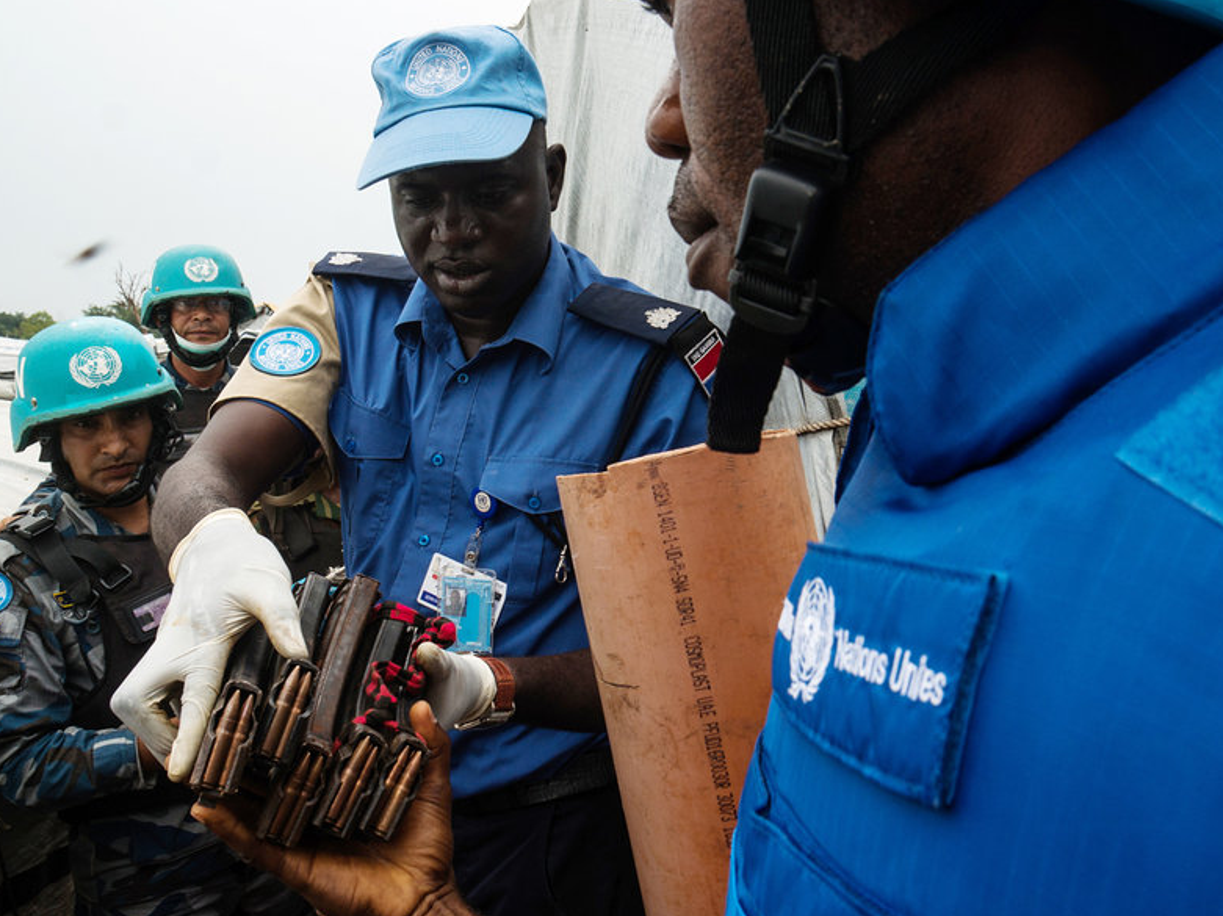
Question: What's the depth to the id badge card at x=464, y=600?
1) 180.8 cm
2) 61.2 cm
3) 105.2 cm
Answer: 3)

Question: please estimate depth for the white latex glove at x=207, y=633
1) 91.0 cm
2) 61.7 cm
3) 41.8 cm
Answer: 1)

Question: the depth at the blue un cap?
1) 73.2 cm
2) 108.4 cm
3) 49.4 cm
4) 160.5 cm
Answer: 2)

